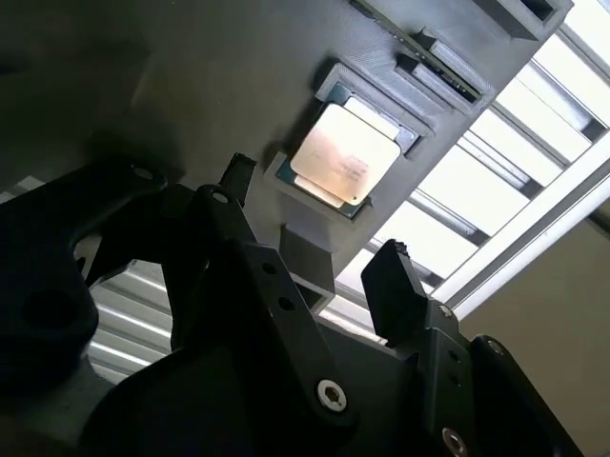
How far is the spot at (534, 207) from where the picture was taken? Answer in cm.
Approximately 22 centimeters.
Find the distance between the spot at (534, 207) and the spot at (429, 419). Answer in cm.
Approximately 19 centimeters.
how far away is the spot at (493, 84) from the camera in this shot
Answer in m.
Approximately 0.17 meters.
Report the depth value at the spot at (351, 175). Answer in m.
Approximately 0.18 meters.
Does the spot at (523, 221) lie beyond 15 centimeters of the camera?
Yes.
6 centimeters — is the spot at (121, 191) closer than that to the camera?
No.
